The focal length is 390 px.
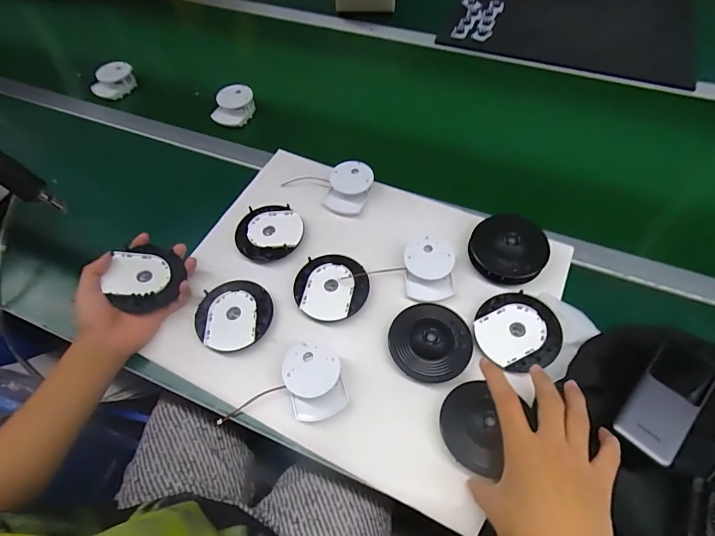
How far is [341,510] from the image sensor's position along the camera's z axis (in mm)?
539

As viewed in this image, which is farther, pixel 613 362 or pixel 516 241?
pixel 516 241

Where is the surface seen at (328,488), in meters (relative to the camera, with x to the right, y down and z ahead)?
(-0.041, 0.318, 0.559)

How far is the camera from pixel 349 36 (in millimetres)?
890

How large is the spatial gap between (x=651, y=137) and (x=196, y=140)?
86.9 cm

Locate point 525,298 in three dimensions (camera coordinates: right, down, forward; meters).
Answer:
(0.205, 0.037, 0.474)

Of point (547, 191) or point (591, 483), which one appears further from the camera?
point (547, 191)

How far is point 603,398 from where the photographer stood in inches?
15.36

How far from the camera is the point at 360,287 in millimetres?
502

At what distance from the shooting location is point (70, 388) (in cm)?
45.4

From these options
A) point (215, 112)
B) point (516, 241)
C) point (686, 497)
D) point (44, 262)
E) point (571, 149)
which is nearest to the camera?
point (686, 497)

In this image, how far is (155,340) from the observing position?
0.490 m

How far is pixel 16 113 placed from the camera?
772mm

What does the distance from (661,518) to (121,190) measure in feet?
2.903

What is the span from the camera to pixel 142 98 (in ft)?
2.520

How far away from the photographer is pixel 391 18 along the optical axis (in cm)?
88.2

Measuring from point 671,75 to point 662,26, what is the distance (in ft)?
0.359

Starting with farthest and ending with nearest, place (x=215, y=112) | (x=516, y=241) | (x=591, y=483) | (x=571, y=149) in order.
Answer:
(x=571, y=149) → (x=215, y=112) → (x=516, y=241) → (x=591, y=483)

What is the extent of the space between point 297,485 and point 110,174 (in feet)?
2.097

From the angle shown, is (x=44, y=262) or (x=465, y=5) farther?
(x=465, y=5)

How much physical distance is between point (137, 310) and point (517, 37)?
0.916 m

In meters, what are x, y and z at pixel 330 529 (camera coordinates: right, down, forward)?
(-0.036, 0.352, 0.521)

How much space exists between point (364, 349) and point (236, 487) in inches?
13.54
